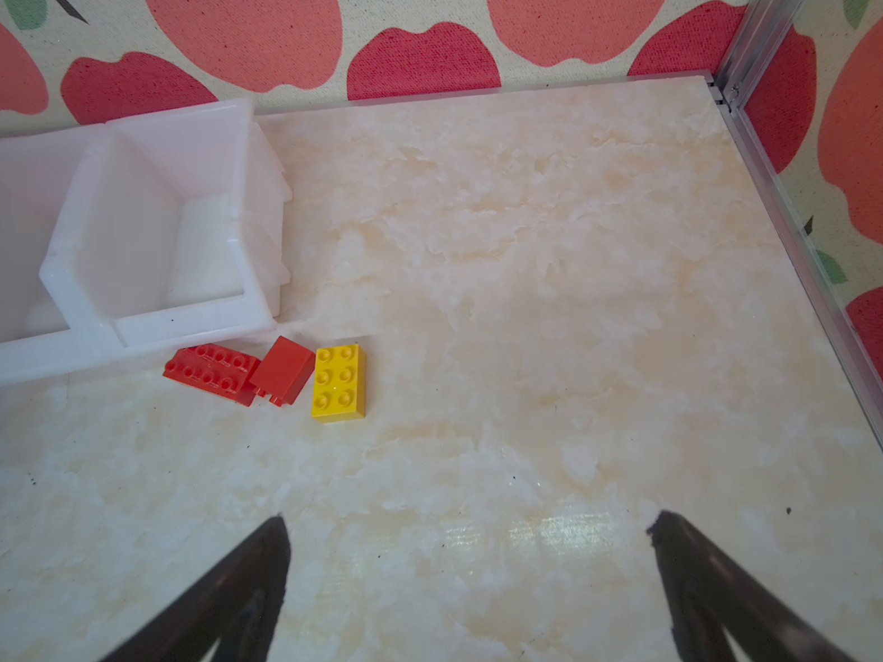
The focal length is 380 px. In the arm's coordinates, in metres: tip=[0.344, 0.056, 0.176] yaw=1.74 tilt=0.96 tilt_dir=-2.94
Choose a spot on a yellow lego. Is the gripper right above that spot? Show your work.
Yellow lego: at (340, 362)
Going straight down, the gripper lands at: (482, 544)
Offset right in the picture: about -0.102 m
Offset up in the picture: about 0.109 m
Picture right, in the arm's axes = (cos(yaw), sin(yaw)) = (cos(1.74), sin(1.74)) = (-0.168, 0.986)
Picture up, in the arm's axes = (-sin(yaw), cos(yaw)) = (-0.986, -0.168)
Move = offset right * picture right + offset up * picture up = -0.102 * (-0.168, 0.986) + 0.109 * (-0.986, -0.168) = (-0.090, -0.119) m
New position = tip + move = (0.344, 0.056) + (-0.090, -0.119) = (0.254, -0.063) m
Length of the move = sqrt((-0.090)^2 + (-0.119)^2) = 0.149 m
Lined up (within 0.02 m)? 0.149 >= 0.02, so no
